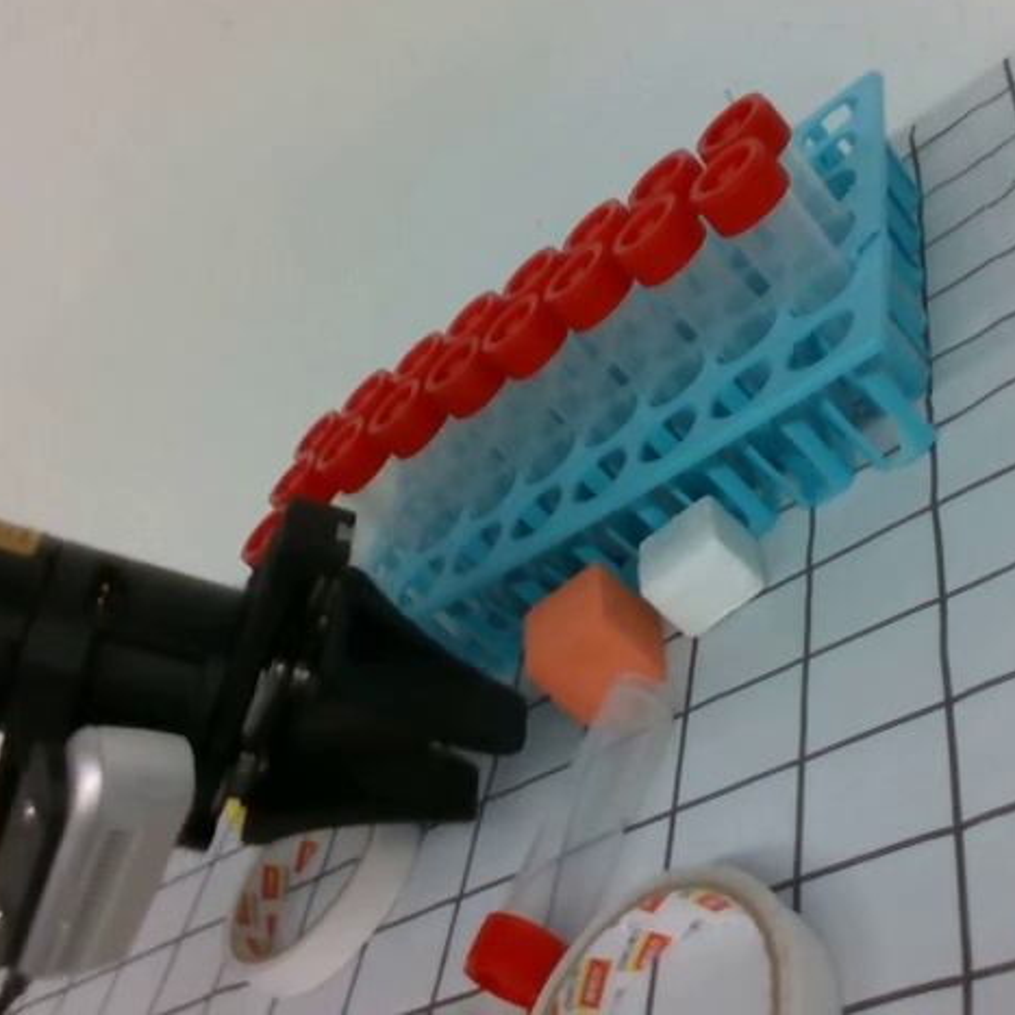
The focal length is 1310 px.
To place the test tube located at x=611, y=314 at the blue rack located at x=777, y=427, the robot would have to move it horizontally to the right in the image.
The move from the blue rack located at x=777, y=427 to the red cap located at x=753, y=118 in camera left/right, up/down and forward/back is 0.008 m to the left, 0.098 m up and 0.001 m forward.
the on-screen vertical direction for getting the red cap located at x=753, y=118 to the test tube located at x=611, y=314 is down
